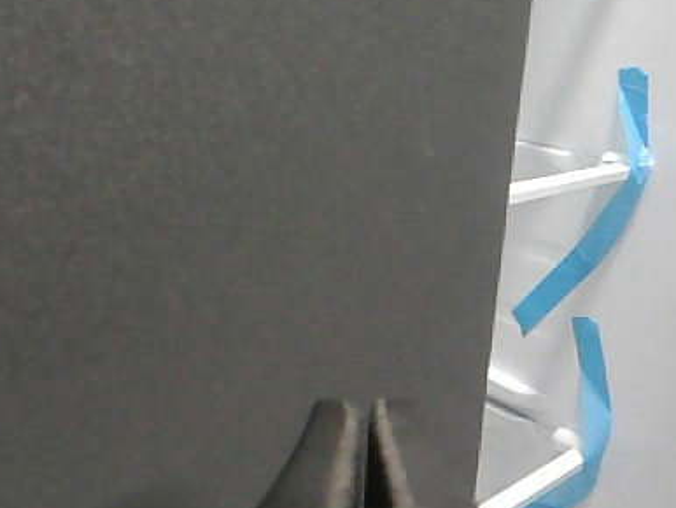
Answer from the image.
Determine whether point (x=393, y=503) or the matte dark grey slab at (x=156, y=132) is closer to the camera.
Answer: point (x=393, y=503)
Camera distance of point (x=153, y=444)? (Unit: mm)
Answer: about 212 mm
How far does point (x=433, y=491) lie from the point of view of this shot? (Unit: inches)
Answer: about 3.5 in
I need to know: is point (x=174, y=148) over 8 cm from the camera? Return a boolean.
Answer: true
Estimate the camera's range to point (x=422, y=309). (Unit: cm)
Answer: about 29.3 cm
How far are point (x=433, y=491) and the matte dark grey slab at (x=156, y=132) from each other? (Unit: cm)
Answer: about 12.0 cm
